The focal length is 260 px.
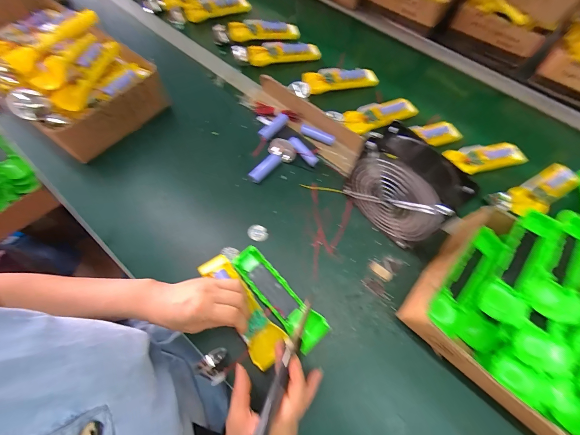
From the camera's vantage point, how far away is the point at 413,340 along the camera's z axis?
376mm

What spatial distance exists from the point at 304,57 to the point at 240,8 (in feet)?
0.826

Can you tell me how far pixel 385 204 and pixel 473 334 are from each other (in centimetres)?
21.1

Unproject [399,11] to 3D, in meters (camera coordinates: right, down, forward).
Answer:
(0.289, -0.544, 0.692)

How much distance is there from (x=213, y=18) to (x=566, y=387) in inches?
37.52

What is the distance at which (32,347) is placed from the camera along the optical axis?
190 millimetres

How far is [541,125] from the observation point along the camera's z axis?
0.701 m

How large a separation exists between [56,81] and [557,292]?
0.781 m

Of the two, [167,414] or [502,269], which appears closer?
[167,414]

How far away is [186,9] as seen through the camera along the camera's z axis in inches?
25.76

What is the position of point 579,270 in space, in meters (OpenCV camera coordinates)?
(0.379, 0.070, 0.342)

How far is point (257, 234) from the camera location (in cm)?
43.3

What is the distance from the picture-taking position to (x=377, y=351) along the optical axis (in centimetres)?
36.9

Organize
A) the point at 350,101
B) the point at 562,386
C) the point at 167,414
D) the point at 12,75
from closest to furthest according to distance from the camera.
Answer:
1. the point at 167,414
2. the point at 562,386
3. the point at 12,75
4. the point at 350,101

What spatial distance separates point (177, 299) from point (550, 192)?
653 millimetres

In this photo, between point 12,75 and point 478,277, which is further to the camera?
point 12,75

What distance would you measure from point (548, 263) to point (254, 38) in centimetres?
71.7

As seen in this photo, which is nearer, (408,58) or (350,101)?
(350,101)

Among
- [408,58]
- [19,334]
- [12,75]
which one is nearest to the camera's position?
[19,334]

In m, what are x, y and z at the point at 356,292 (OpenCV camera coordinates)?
(0.102, 0.116, 0.400)

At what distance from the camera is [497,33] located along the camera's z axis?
64.5 cm

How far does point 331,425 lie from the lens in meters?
0.331

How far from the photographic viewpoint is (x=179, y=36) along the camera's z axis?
24.46 inches
